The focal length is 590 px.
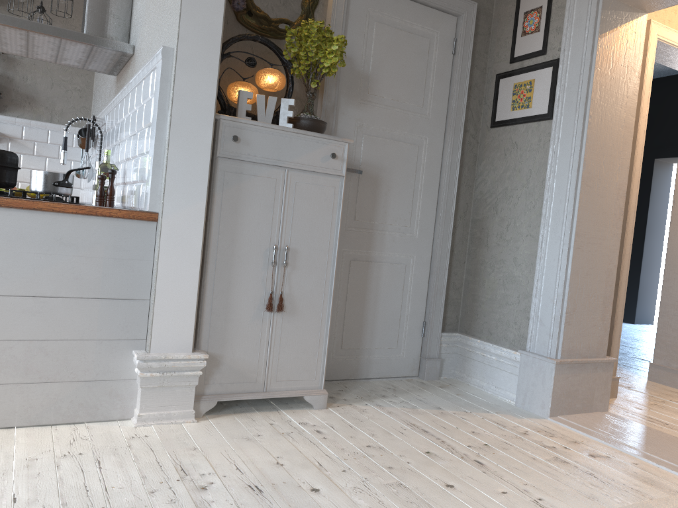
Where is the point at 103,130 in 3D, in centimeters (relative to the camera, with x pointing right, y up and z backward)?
(-175, 83, -394)

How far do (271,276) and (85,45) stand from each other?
1.75 metres

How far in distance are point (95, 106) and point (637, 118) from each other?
13.9ft

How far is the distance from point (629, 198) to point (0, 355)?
10.9 feet

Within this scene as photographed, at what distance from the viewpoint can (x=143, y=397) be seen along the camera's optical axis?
2.34m

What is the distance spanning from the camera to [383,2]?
128 inches

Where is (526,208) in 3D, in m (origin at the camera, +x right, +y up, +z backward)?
(0.92, 0.26, -3.31)

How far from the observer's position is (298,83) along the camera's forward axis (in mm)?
3061

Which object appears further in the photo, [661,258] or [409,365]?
[661,258]

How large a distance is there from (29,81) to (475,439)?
4.72 metres

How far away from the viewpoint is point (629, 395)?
3.74 m

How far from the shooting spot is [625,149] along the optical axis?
3.16m

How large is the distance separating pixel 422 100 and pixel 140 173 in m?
1.67

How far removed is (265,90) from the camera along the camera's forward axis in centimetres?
284

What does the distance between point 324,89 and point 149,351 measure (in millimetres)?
1589

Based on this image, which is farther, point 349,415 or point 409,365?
point 409,365

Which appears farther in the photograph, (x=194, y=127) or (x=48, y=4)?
(x=48, y=4)

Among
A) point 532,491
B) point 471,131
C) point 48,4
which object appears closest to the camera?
point 532,491

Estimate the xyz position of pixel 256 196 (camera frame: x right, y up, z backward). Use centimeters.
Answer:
(-47, 25, -257)

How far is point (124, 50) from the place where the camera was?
3.24 metres

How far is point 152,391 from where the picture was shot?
7.74ft

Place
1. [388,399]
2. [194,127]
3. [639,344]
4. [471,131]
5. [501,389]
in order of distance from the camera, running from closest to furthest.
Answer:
1. [194,127]
2. [388,399]
3. [501,389]
4. [471,131]
5. [639,344]

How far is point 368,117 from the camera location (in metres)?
3.26
